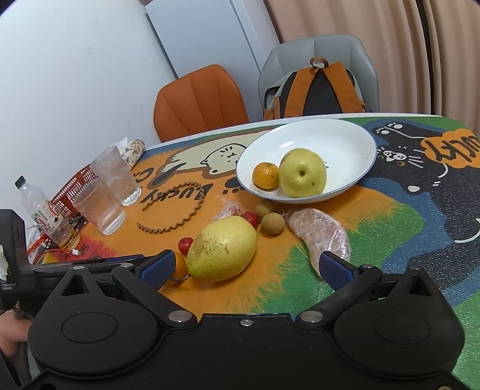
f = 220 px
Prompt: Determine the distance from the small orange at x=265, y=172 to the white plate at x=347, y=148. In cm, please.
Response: 13.9 cm

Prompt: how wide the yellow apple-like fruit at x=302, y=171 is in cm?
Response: 5.5 cm

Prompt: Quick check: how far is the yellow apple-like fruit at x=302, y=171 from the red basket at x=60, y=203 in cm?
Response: 67.7 cm

